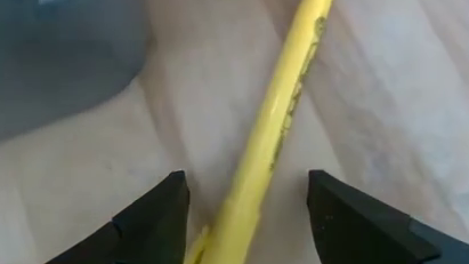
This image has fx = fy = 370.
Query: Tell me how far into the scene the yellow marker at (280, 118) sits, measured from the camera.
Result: about 10.2 cm
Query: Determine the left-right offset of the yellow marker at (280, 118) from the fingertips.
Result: 1.0 cm to the right
